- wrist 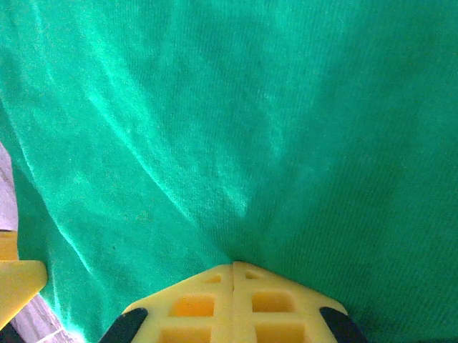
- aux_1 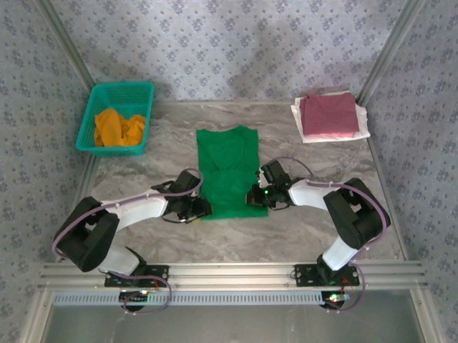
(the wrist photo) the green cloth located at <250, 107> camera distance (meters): 0.075
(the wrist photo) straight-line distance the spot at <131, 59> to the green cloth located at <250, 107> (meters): 0.049
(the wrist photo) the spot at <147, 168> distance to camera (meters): 0.103
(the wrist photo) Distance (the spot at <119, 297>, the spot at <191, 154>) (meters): 0.085
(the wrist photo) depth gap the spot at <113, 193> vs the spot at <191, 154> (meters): 0.036
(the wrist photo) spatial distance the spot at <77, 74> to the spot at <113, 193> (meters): 0.055
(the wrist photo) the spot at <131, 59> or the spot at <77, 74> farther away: spot at <77, 74>
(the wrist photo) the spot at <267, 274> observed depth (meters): 0.080
